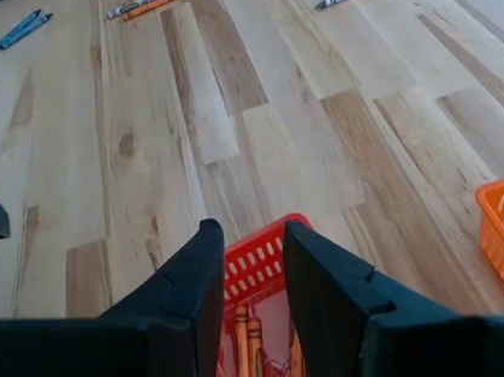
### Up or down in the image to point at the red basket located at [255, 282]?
The gripper should go down.

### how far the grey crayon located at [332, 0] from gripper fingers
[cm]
About 42.2 cm.

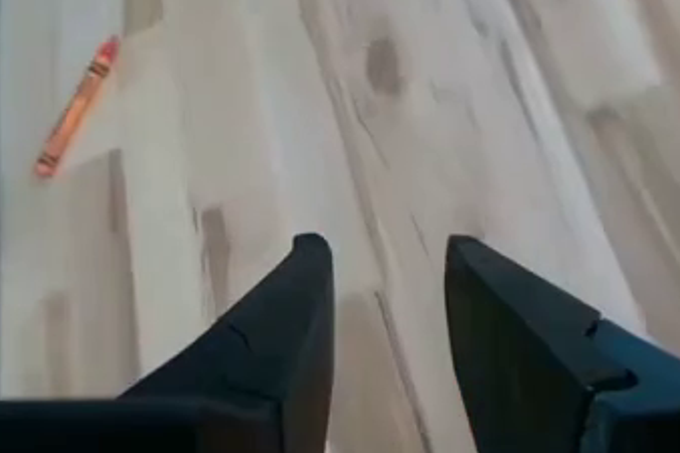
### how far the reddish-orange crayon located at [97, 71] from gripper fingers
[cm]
About 32.2 cm.

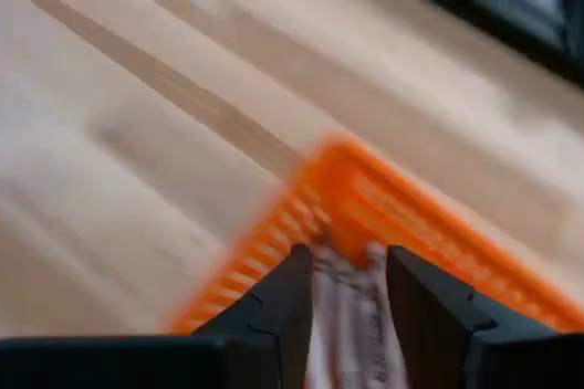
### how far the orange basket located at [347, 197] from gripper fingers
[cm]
About 5.3 cm.

